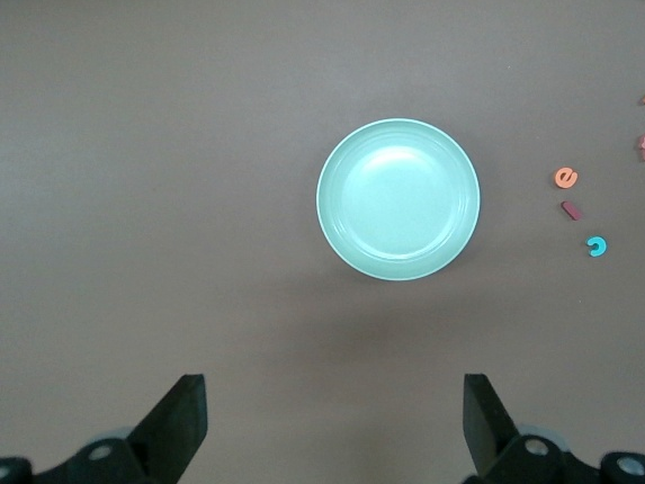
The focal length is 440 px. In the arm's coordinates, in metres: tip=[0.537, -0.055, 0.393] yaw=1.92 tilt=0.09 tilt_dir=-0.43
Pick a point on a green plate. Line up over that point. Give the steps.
Green plate: at (397, 199)
Going straight down, the gripper lands at: (374, 221)
Offset right in the image ~ 0.029 m
Offset up in the image ~ 0.027 m
Image right, in the arm's axes = (cos(yaw), sin(yaw)) = (cos(1.92), sin(1.92)) = (-0.342, 0.940)
Image up, in the arm's axes = (-sin(yaw), cos(yaw)) = (-0.940, -0.342)
Move = offset right * image right + offset up * image up = 0.029 * (-0.342, 0.940) + 0.027 * (-0.940, -0.342) = (-0.035, 0.018) m
Goal = tip + move = (0.537, -0.055) + (-0.035, 0.018) = (0.502, -0.037) m
Distance to move = sqrt((-0.035)**2 + 0.018**2) = 0.039 m
Lined up before the move (within 0.02 m)? 0.039 >= 0.02, so no
